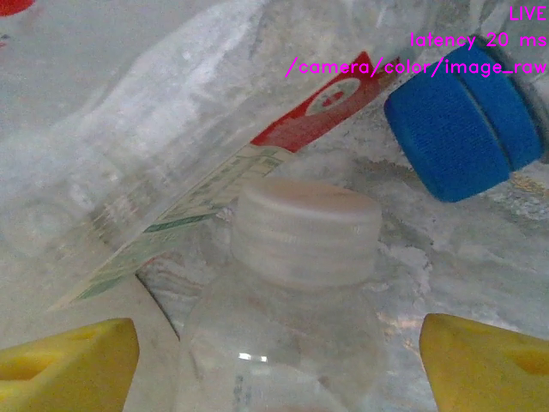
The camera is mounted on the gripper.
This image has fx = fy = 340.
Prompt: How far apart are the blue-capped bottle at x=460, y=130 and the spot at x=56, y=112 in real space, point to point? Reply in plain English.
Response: The segment joining the blue-capped bottle at x=460, y=130 and the spot at x=56, y=112 has a length of 8.4 centimeters.

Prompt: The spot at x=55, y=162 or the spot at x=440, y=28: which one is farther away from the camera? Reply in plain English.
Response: Of the spot at x=55, y=162 and the spot at x=440, y=28, the one with the larger depth is the spot at x=440, y=28.

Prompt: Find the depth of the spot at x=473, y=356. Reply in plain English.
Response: The depth of the spot at x=473, y=356 is 7.0 centimeters.

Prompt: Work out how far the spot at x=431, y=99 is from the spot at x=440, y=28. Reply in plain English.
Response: The actual distance between the spot at x=431, y=99 and the spot at x=440, y=28 is close to 4.8 centimeters.

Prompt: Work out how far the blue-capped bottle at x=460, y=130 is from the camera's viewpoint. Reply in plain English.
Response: From the lens, the blue-capped bottle at x=460, y=130 is about 6.4 centimeters away.

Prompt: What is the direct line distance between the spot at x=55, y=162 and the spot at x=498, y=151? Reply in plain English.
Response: The straight-line distance between the spot at x=55, y=162 and the spot at x=498, y=151 is 9.3 centimeters.

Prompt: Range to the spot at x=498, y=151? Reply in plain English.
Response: The spot at x=498, y=151 is at a depth of 6.4 centimeters.

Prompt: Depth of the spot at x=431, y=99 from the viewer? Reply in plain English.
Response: The range from the camera to the spot at x=431, y=99 is 6.6 centimeters.

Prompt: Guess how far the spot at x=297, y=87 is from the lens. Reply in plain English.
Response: Seen from the camera, the spot at x=297, y=87 lies at a depth of 6.3 centimeters.

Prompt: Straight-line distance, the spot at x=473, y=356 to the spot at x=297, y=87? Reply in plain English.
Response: The spot at x=297, y=87 lies at a distance from the spot at x=473, y=356 of about 6.7 centimeters.

